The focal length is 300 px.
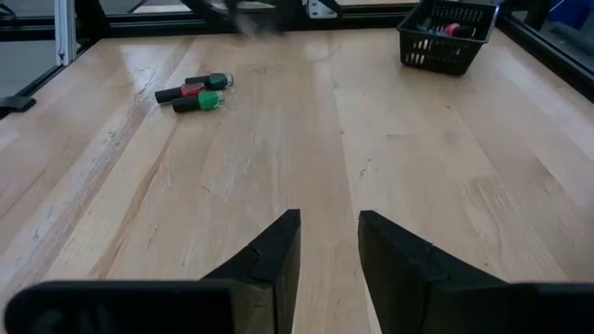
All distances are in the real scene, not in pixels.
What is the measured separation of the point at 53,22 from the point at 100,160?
0.439 metres

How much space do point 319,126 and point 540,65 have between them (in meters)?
0.346

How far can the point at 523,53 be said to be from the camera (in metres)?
0.454

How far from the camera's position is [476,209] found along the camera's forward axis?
0.816 feet

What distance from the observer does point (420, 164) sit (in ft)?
0.948

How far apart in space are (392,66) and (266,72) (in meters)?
0.182

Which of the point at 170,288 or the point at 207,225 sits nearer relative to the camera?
the point at 170,288

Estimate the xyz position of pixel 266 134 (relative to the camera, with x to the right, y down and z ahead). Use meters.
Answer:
(-0.036, -0.038, 0.331)

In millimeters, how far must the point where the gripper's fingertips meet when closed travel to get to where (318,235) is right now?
132

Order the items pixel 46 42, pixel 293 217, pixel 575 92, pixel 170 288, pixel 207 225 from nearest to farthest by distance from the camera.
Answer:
pixel 170 288 < pixel 293 217 < pixel 207 225 < pixel 575 92 < pixel 46 42

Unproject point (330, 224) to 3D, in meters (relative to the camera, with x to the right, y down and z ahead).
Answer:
(0.025, 0.045, 0.243)

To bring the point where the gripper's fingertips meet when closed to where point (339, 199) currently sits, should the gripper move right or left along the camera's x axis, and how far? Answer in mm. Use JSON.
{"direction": "right", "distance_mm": 24}

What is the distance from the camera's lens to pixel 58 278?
0.217 meters

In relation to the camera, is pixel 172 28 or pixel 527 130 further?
pixel 172 28

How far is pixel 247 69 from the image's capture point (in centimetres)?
44.5

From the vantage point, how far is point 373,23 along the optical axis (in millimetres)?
536

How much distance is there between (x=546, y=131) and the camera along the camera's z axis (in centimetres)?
31.7

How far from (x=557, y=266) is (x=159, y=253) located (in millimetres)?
291

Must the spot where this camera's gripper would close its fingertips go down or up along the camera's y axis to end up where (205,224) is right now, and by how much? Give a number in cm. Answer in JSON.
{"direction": "down", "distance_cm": 2.7}

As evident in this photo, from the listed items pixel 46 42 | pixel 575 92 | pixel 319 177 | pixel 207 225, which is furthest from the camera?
pixel 46 42

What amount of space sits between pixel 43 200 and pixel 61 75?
0.280 meters

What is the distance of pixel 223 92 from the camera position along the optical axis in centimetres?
39.8

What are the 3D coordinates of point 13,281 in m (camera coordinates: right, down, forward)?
(-0.208, 0.082, 0.217)

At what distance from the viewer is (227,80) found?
40.7 centimetres

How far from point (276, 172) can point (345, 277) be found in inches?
4.75

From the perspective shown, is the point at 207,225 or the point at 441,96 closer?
the point at 207,225

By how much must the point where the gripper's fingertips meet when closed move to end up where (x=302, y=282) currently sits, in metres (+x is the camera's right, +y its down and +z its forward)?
(-0.009, 0.061, 0.100)
